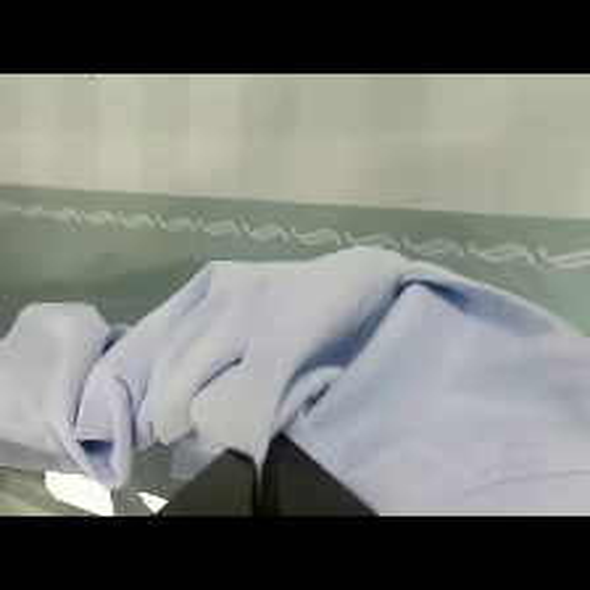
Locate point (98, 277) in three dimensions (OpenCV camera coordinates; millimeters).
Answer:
(-118, -38, 453)

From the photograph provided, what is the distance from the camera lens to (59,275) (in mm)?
474

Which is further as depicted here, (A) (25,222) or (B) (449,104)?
(A) (25,222)

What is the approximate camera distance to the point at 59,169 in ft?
1.501

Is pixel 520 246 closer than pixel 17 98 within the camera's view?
Yes

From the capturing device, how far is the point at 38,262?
483 millimetres

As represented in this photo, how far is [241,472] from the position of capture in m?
0.156

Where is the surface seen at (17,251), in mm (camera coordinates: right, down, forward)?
(-195, -63, 494)

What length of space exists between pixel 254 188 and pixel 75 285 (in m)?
0.173

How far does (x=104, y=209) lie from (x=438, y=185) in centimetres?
24.0

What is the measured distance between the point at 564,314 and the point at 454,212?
2.97 inches

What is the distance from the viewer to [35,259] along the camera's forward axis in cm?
48.5

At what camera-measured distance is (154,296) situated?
0.429 meters

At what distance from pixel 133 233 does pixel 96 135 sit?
0.076 m

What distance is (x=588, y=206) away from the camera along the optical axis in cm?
28.9

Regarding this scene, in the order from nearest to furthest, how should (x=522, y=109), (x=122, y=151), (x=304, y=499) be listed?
(x=304, y=499)
(x=522, y=109)
(x=122, y=151)

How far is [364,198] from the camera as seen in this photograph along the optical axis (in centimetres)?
34.3

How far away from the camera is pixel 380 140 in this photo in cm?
33.5

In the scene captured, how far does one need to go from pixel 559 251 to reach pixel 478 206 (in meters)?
0.045

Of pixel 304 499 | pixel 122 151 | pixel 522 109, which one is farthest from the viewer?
pixel 122 151

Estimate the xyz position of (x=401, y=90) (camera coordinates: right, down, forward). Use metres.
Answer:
(0.079, -0.128, 0.327)

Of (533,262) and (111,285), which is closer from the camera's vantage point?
(533,262)

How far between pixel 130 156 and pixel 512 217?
25.5cm
